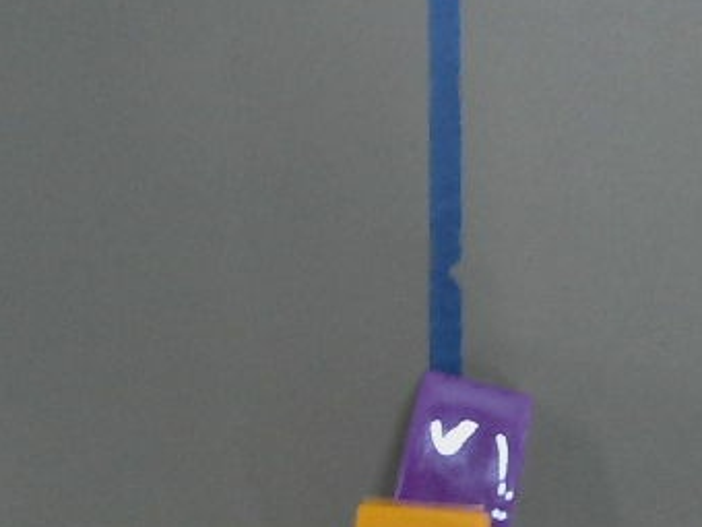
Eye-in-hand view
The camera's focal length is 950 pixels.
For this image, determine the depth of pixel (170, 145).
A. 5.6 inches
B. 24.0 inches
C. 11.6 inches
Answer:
C
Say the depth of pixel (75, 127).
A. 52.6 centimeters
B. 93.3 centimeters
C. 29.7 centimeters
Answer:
C
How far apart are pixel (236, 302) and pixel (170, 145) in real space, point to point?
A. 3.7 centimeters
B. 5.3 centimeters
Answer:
B
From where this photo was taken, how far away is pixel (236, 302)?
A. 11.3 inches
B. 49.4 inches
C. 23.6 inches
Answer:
A
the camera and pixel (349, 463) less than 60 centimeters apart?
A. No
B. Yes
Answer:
B
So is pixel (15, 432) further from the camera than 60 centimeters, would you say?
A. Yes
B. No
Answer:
B
